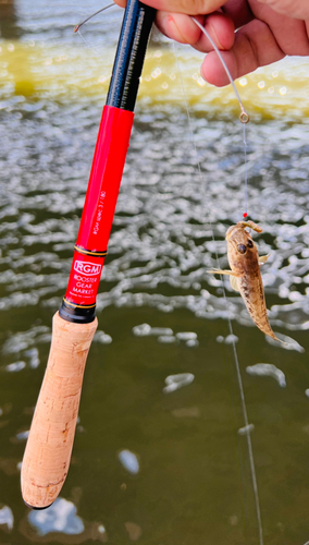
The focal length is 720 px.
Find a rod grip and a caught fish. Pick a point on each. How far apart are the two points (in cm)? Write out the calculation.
Rod grip: pixel (56, 414), depth ≈ 49.6 cm
Caught fish: pixel (247, 273), depth ≈ 50.2 cm
Gap across the image ≈ 16.4 cm
Depth gap = 50.2 − 49.6 = 0.6 cm
Distance = √(gap across the image² + depth gap²) = √(16.4² + 0.6²) = 16.4 cm
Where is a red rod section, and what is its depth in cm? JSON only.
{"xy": [99, 208], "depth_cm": 45.9}
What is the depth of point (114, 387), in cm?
72.8
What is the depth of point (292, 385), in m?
0.737
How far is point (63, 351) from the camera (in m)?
0.488
